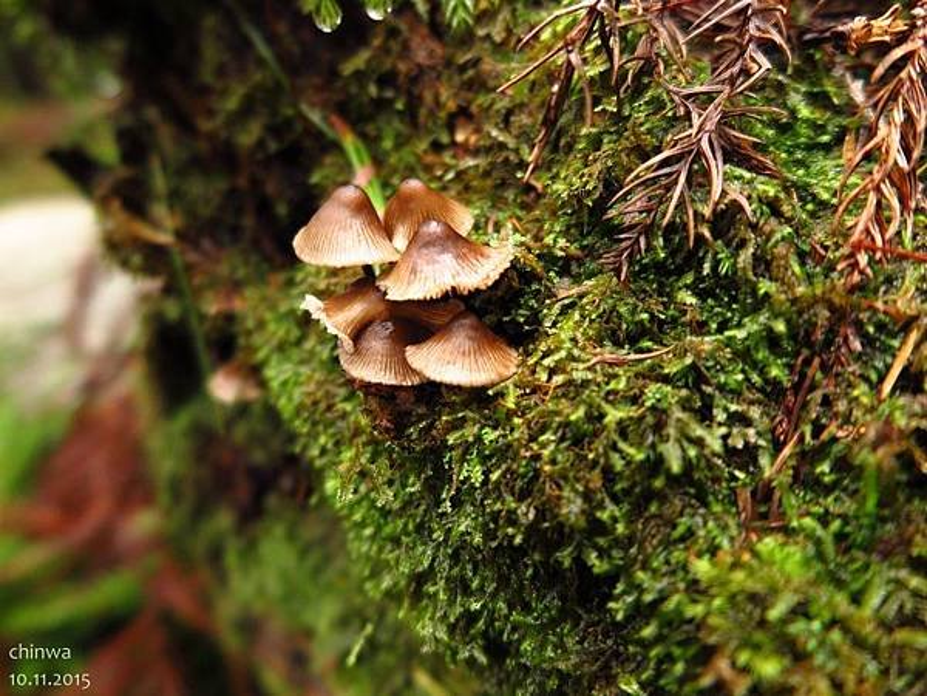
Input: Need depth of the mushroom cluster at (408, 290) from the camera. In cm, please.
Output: Roughly 12.0 cm
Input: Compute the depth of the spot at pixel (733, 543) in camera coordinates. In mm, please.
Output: Roughly 109 mm
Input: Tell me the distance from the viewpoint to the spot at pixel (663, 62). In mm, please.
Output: Roughly 128 mm
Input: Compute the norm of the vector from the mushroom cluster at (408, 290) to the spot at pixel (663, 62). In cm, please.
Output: Roughly 4.3 cm
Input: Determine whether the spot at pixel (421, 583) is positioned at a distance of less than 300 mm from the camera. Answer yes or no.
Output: Yes
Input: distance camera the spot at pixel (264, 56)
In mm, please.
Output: Roughly 167 mm
